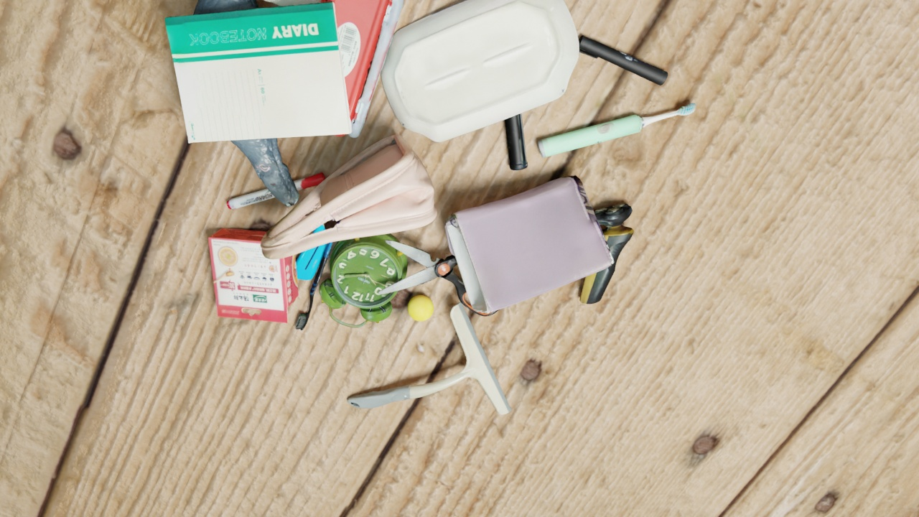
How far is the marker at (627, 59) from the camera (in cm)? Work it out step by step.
Edge pixels: (578, 42), (666, 79)
Real span parallel to the image plane ≈ 12.9 cm
Apparent span = √((666 - 578)² + (79 - 42)²) = 95 px
Focal length ≈ 660 px
Distance from the camera = focal length · real span / apparent span = 660 · 12.9 / 95 = 89.6 cm
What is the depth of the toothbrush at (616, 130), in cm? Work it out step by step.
Edge pixels: (538, 149), (695, 107)
Real span parallel to the image plane ≈ 22.7 cm
Apparent span = √((695 - 538)² + (149 - 107)²) = 163 px
Distance from the camera = focal length · real span / apparent span = 660 · 22.7 / 163 = 91.9 cm
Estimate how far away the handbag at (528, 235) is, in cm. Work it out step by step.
Edge pixels: (460, 269), (596, 217)
Real span parallel to the image plane ≈ 20.5 cm
Apparent span = √((596 - 460)² + (269 - 217)²) = 146 px
Distance from the camera = focal length · real span / apparent span = 660 · 20.5 / 146 = 92.7 cm
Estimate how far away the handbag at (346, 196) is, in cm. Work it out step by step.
Edge pixels: (261, 239), (435, 201)
Real span parallel to the image plane ≈ 22.9 cm
Apparent span = √((435 - 261)² + (239 - 201)²) = 178 px
Distance from the camera = focal length · real span / apparent span = 660 · 22.9 / 178 = 84.9 cm
